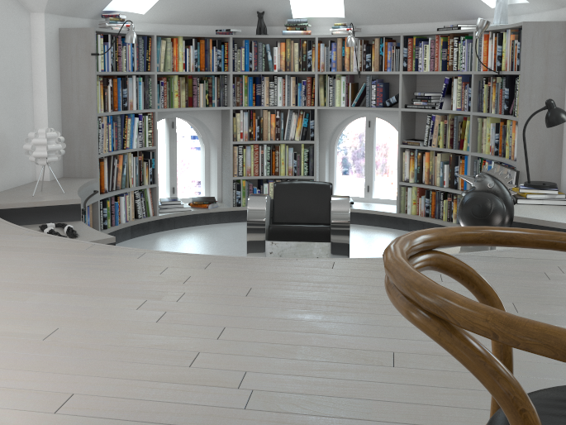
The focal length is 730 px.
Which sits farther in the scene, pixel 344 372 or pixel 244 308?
pixel 244 308

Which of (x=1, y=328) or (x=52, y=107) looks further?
(x=52, y=107)

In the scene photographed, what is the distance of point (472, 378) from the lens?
239 cm

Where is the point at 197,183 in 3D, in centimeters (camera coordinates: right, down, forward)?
(-326, -109, 2788)

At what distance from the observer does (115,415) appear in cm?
209

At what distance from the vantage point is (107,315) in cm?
292

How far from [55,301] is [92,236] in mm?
2039

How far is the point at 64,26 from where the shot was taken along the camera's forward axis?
257 inches

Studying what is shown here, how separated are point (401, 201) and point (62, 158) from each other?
3508mm

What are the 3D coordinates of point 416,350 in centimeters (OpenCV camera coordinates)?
(46, 48, 261)

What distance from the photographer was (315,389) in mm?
2286

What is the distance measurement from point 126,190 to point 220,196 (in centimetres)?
149

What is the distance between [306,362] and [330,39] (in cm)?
615

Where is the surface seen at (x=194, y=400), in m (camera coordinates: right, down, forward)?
(-0.26, 0.55, 2.19)

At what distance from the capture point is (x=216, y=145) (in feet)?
27.1

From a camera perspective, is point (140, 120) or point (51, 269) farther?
point (140, 120)

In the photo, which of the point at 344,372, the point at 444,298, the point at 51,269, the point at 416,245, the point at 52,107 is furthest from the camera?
the point at 52,107

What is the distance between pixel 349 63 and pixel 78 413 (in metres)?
6.28

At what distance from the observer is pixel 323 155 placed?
8.42 m

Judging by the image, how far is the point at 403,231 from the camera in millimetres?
7795

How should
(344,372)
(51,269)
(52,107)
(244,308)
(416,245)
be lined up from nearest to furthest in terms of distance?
(416,245)
(344,372)
(244,308)
(51,269)
(52,107)

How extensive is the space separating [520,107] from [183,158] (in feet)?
72.1

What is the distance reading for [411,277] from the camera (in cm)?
87
